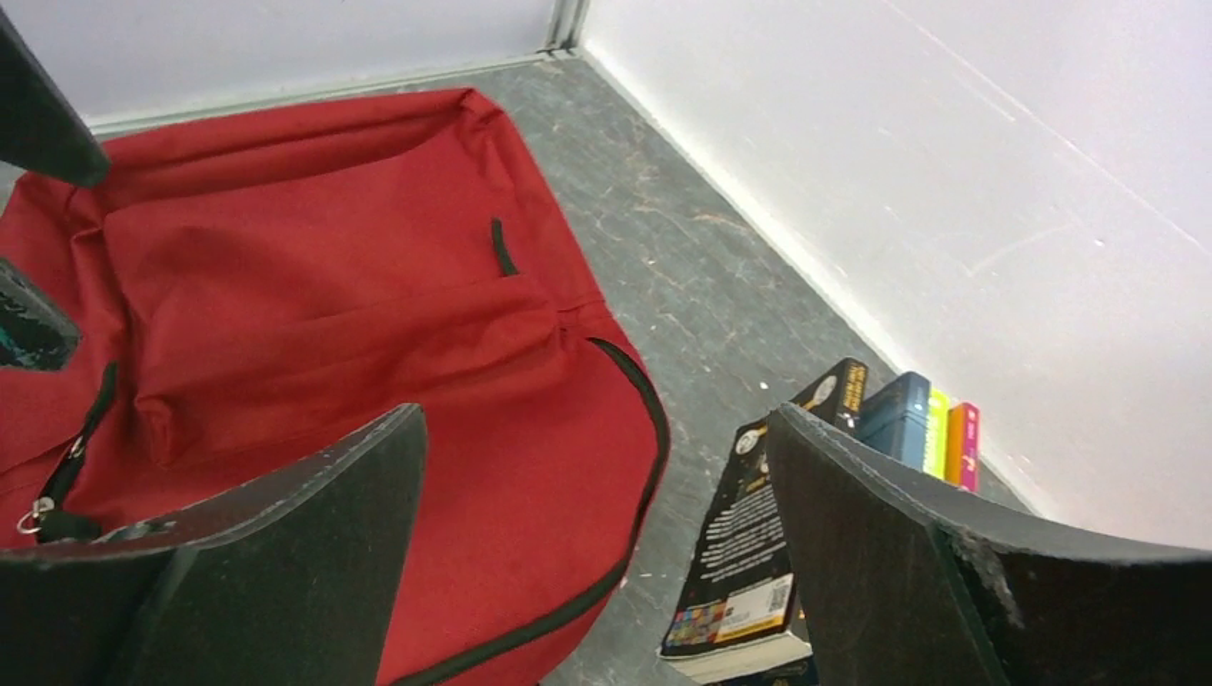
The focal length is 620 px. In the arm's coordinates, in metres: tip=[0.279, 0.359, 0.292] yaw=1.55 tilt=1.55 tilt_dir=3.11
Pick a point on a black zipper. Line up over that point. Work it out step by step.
Black zipper: pixel (590, 596)
Where the gripper would land: (487, 596)
Gap right in the image ≈ 0.049 m
Gap up in the image ≈ 0.005 m
Image right, in the arm's axes = (cos(yaw), sin(yaw)) = (cos(1.55), sin(1.55)) = (0.021, 1.000)
Image up, in the arm's axes = (-sin(yaw), cos(yaw)) = (-1.000, 0.021)
Move = gap right × image right + gap up × image up = 0.049 × (0.021, 1.000) + 0.005 × (-1.000, 0.021) = (-0.004, 0.049) m
Target = tip + move = (0.279, 0.359) + (-0.004, 0.049) = (0.275, 0.408) m
Distance to move = √((-0.004)² + 0.049²) = 0.049 m
Lined up before the move (within 0.02 m)? 0.049 ≥ 0.02, so no
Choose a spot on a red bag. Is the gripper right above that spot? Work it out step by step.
Red bag: pixel (318, 267)
Where the gripper would land: (487, 596)
Gap right in the image ≈ -0.120 m
Gap up in the image ≈ 0.188 m
Image right, in the arm's axes = (cos(yaw), sin(yaw)) = (cos(1.55), sin(1.55)) = (0.021, 1.000)
Image up, in the arm's axes = (-sin(yaw), cos(yaw)) = (-1.000, 0.021)
Move = gap right × image right + gap up × image up = -0.120 × (0.021, 1.000) + 0.188 × (-1.000, 0.021) = (-0.191, -0.116) m
Target = tip + move = (0.279, 0.359) + (-0.191, -0.116) = (0.088, 0.243) m
Distance to move = √((-0.191)² + (-0.116)²) = 0.223 m
Lined up (within 0.02 m)? 0.223 ≥ 0.02, so no
